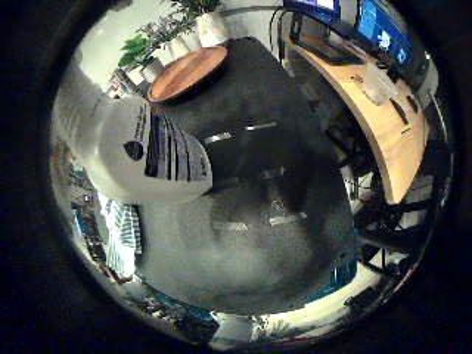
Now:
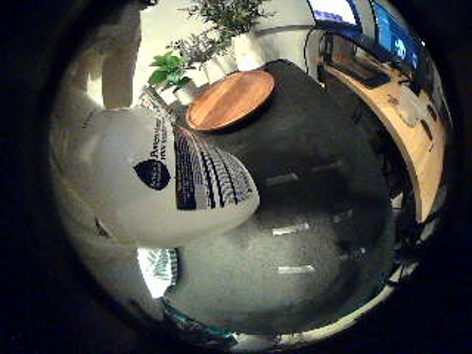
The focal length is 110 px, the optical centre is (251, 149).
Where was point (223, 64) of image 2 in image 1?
[188, 41]
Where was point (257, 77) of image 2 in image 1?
[213, 51]
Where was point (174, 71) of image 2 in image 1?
[141, 52]
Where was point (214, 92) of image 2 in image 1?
[174, 67]
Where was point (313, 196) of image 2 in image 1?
[246, 150]
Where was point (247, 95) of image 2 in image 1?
[201, 66]
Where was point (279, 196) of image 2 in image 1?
[216, 151]
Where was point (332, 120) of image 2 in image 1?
[278, 85]
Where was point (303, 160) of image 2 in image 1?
[241, 118]
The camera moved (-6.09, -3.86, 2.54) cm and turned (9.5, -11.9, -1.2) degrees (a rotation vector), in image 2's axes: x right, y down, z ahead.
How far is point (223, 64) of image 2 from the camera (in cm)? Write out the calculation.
In image 1: (188, 41)
Lens distortion: too large to triangulate
Depth by eye ≈ 46.3 cm
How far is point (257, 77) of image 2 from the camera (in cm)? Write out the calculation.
In image 1: (213, 51)
Lens distortion: too large to triangulate
Depth by eye ≈ 28.4 cm
